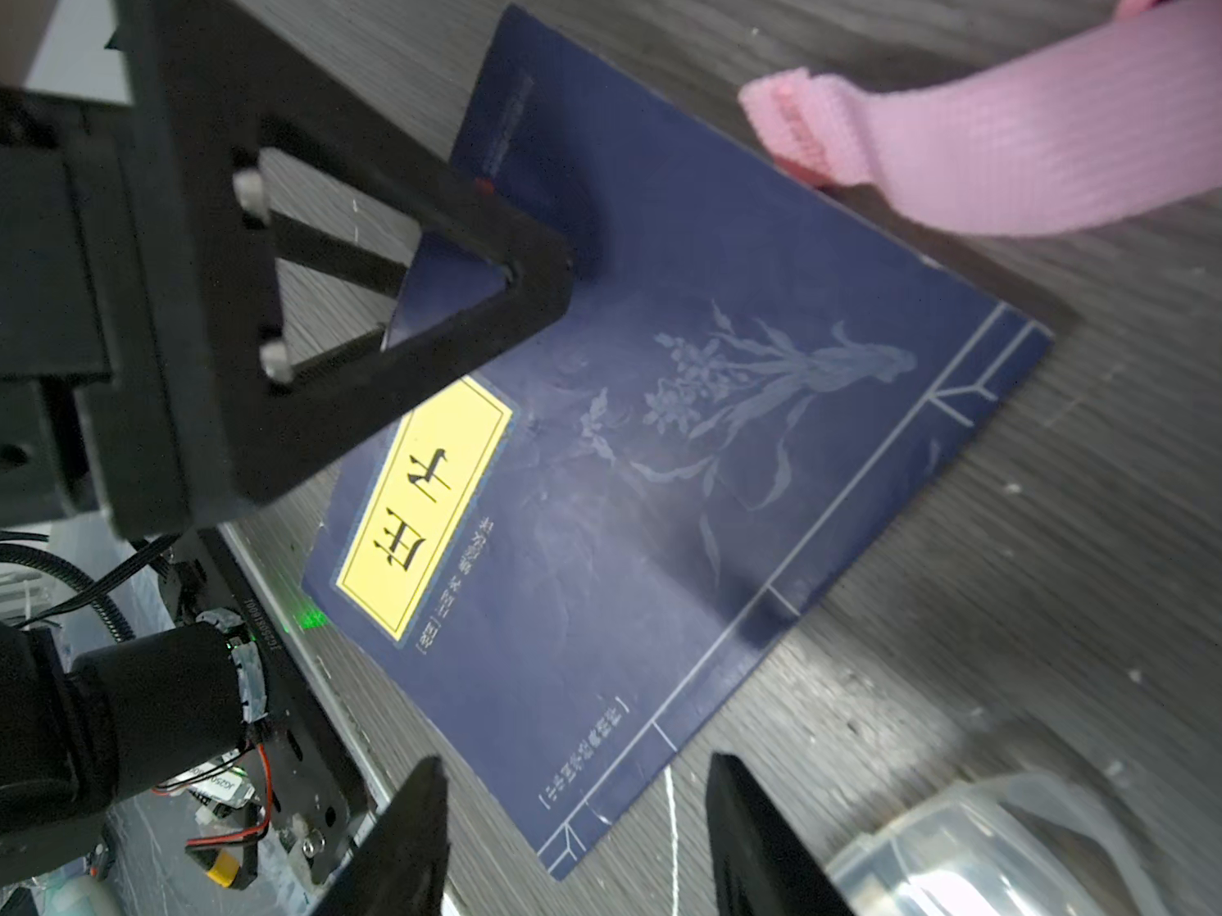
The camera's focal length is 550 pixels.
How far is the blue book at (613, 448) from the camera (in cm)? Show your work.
Physical size ≈ 18.3 cm
Edges: (442, 733), (780, 174)
Size in pixels = √((780 - 442)² + (733 - 174)²) = 653 px
Depth = focal length × physical size / size in pixels = 550 × 18.3 / 653 = 15.4 cm
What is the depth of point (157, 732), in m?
0.241
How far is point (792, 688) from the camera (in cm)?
13.5
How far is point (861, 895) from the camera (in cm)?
11.4
